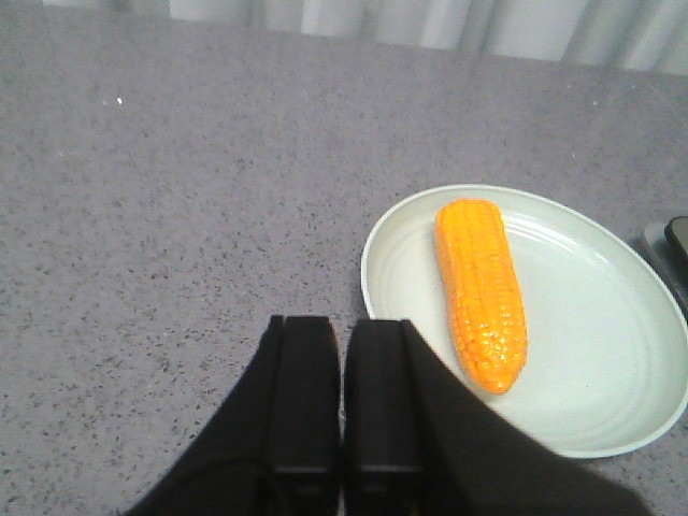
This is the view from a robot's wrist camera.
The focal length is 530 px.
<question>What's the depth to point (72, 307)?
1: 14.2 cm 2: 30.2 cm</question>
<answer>2</answer>
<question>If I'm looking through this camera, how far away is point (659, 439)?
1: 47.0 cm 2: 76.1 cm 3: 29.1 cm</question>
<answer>3</answer>
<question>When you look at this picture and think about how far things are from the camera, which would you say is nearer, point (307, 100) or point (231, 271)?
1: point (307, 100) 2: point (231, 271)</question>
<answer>2</answer>
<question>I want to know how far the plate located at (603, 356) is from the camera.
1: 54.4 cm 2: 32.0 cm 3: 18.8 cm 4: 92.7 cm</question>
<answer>2</answer>
